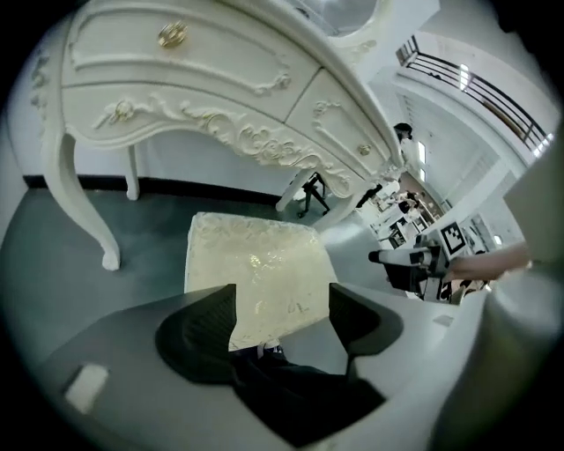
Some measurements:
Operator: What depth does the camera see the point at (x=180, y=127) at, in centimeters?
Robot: 14.0
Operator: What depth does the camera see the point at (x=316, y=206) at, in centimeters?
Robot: 143.1
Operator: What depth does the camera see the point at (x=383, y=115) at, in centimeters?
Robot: 20.1
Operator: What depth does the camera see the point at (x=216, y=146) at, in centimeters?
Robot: 55.2
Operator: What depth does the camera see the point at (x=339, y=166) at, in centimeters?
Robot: 32.5
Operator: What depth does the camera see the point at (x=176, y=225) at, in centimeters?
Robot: 58.0
